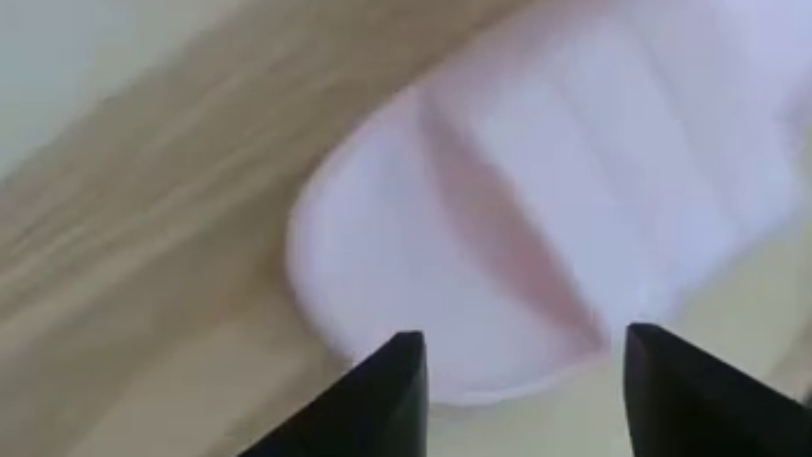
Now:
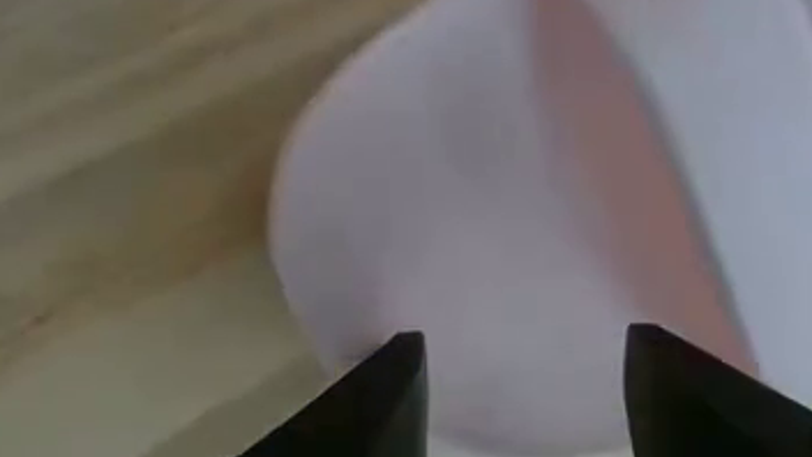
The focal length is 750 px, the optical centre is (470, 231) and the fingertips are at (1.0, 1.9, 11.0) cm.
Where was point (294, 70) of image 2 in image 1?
[286, 179]
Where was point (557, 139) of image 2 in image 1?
[453, 199]
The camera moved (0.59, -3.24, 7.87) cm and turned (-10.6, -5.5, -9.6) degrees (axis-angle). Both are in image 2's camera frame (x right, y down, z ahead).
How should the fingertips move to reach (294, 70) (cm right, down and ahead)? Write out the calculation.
In image 1: (286, 179)
Lens distortion: small
With the camera's turn undone = (286, 179) rotated by (10.6, 5.5, 9.6) degrees = (379, 14)
Shift in x = 379 - 294 = 85 px
Pixels from centre = 379 - 470 = -91 px
Depth = (focal length * move right - pixels from centre * move ahead) / shift = (750 * 0.59 - (-91) * 7.87) / 85 = (442.5 - (-716.17)) / 85 = 1158.67 / 85 = 13.6 cm
Right of the camera = (x - centre x) * depth / focal length = (294 - 470) * 13.6 / 750 = -3.2 cm
Down from the camera = (y - centre y) * depth / focal length = (70 - 231) * 13.6 / 750 = -2.9 cm
Offset = (right, down, depth) - fingertips = (-3.2, -2.9, 13.6) - (1.0, 1.9, 11.0) = (-4.2, -4.8, 2.6) cm
Between the fingers? no
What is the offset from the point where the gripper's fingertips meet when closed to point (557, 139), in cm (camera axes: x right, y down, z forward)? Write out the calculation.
In image 1: (453, 199)
Lens distortion: small
With the camera's turn undone = (453, 199) rotated by (10.6, 5.5, 9.6) degrees = (543, 61)
Shift in y = 61 - 139 = -78 px
Pixels from centre = 61 - 231 = -170 px
Depth = (focal length * move down - pixels from centre * move ahead) / shift = (750 * (-3.24) - (-170) * 7.87) / (-78) = (-2430 - (-1337.9)) / (-78) = -1092.1 / (-78) = 14.0 cm
Right of the camera = (x - centre x) * depth / focal length = (557 - 470) * 14.0 / 750 = 1.6 cm
Down from the camera = (y - centre y) * depth / focal length = (139 - 231) * 14.0 / 750 = -1.7 cm
Offset = (right, down, depth) - fingertips = (1.6, -1.7, 14.0) - (1.0, 1.9, 11.0) = (0.6, -3.6, 3.0) cm
Between the fingers? no
